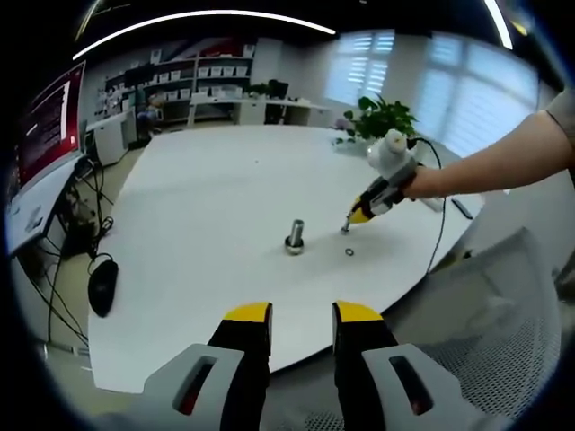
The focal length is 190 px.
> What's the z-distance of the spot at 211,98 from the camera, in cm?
roughly 243.7 cm
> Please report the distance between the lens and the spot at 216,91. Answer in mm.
roughly 4238 mm
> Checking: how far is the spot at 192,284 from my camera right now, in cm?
roughly 26.4 cm
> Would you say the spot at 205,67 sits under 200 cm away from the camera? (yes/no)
no
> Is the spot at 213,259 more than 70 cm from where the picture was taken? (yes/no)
no
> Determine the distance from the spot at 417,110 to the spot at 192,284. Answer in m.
roughly 3.169 m
